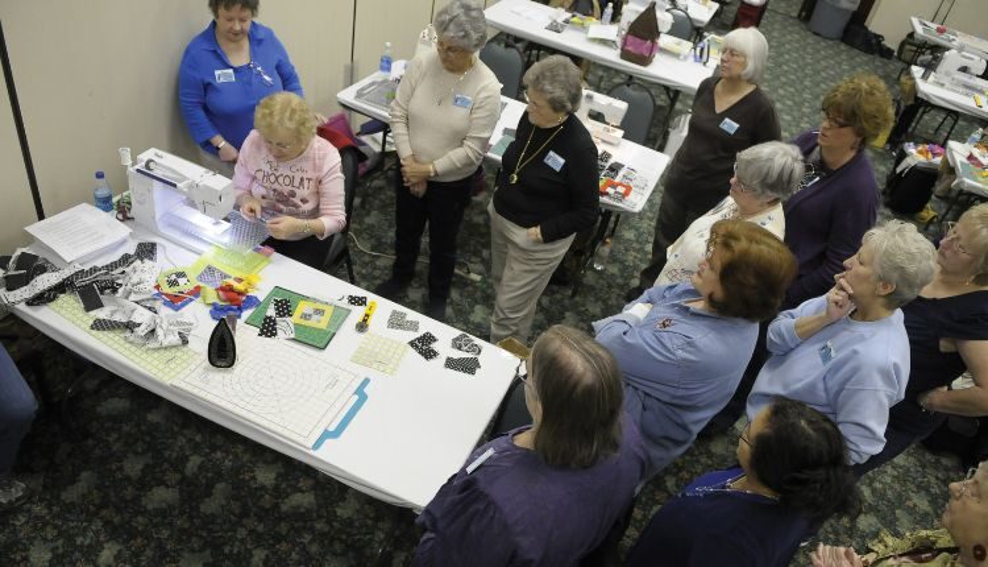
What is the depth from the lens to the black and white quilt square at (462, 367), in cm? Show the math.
Edge pixels: (444, 361), (480, 366)
True size across the line of sight: about 12.6 cm
Size in pixels = sqrt((480 - 444)^2 + (366 - 361)^2) = 36 px
Focal length: about 630 px
Distance from the camera = focal length * true size / size in pixels = 630 * 12.6 / 36 = 220.5 cm
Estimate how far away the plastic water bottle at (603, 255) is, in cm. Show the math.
Edge pixels: (607, 239), (598, 271)
True size across the line of sight: about 23.0 cm
Size in pixels = sqrt((607 - 598)^2 + (271 - 239)^2) = 33 px
Distance from the camera = focal length * true size / size in pixels = 630 * 23.0 / 33 = 439.1 cm
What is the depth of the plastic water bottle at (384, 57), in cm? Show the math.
Edge pixels: (387, 41), (384, 73)
True size across the line of sight: about 20.3 cm
Size in pixels = sqrt((387 - 384)^2 + (73 - 41)^2) = 32 px
Distance from the camera = focal length * true size / size in pixels = 630 * 20.3 / 32 = 399.7 cm
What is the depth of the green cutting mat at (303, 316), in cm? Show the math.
Edge pixels: (259, 303), (337, 330)
True size across the line of sight: about 28.8 cm
Size in pixels = sqrt((337 - 259)^2 + (330 - 303)^2) = 83 px
Distance from the camera = focal length * true size / size in pixels = 630 * 28.8 / 83 = 218.6 cm
